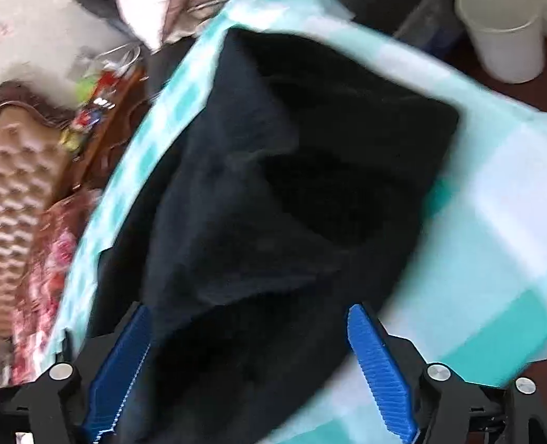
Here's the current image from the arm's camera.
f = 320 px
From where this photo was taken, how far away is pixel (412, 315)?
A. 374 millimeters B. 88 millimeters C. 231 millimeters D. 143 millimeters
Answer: D
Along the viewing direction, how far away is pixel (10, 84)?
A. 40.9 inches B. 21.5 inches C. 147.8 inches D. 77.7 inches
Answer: A
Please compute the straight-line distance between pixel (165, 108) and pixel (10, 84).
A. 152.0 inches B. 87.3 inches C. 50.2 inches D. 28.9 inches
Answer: C
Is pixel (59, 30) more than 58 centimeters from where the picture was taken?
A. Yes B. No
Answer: A
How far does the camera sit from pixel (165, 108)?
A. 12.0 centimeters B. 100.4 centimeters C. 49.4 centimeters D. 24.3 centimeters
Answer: C
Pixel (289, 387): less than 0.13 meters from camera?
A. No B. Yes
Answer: A
